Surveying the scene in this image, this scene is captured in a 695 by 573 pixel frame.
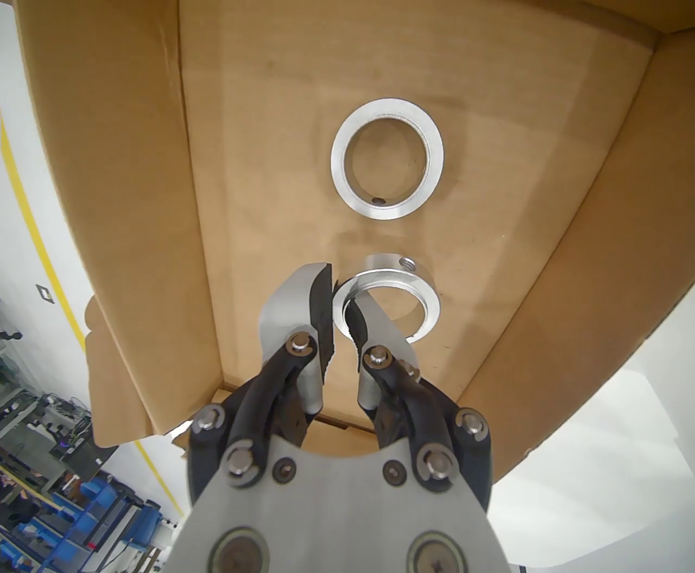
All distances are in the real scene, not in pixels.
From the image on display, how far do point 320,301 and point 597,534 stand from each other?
0.452 meters

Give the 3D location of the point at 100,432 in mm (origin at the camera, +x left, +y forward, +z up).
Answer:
(217, 220, -129)

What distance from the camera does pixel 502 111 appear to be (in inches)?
4.02

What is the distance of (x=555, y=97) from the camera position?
9.5cm

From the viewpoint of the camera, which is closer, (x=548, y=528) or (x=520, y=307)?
(x=520, y=307)

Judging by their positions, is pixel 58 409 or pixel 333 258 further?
pixel 58 409

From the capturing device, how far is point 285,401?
7.8 centimetres

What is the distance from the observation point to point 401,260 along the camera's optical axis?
113mm

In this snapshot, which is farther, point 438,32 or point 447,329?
point 447,329

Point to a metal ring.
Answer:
(420, 282)

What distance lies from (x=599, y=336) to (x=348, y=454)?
0.197 meters

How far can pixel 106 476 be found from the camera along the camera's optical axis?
346.3 centimetres

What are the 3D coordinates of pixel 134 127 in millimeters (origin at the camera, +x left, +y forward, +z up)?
(99, 119, 79)

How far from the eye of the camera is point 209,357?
0.225m

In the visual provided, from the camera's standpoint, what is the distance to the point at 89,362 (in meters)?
0.275

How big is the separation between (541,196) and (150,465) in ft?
12.702

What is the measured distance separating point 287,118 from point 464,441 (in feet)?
0.491

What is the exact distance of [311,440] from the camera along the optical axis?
0.734 ft
